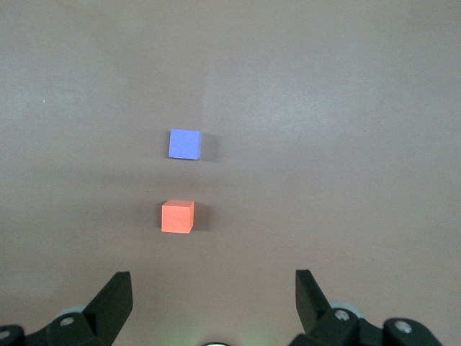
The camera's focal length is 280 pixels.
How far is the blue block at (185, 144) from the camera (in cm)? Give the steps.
True span ≈ 6.5 cm
Opposite edges: (170, 143), (200, 145)
Span in the image = √((200 - 170)² + (145 - 143)²) = 30 px
Distance from the camera = focal length · true span / span in the image = 280 · 6.5 / 30 = 60.7 cm
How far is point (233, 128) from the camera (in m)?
0.644
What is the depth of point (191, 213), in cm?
63.6
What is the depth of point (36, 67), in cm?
63.6
